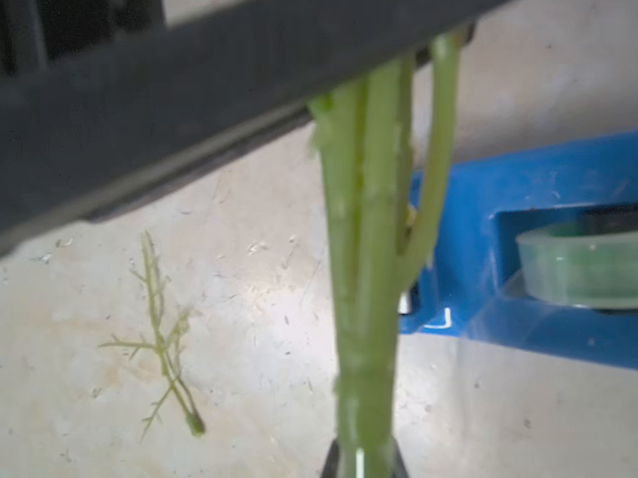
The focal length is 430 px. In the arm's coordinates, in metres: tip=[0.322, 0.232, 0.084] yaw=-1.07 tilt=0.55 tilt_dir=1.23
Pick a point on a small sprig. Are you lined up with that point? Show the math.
Small sprig: pixel (165, 346)
Going straight down, the gripper lands at: (440, 326)
Error right in the picture ≈ -0.140 m
Error up in the picture ≈ -0.029 m
Picture right, in the arm's axes = (cos(yaw), sin(yaw)) = (cos(-1.07), sin(-1.07)) = (0.480, -0.877)
Picture up, in the arm's axes = (-sin(yaw), cos(yaw)) = (0.877, 0.480)
Move = error right * picture right + error up * picture up = -0.140 * (0.480, -0.877) + (-0.029) * (0.877, 0.480) = (-0.093, 0.109) m
New position = tip + move = (0.322, 0.232) + (-0.093, 0.109) = (0.229, 0.341) m
Length of the move = sqrt((-0.093)^2 + 0.109^2) = 0.143 m
Lined up (within 0.02 m)? 0.143 >= 0.02, so no
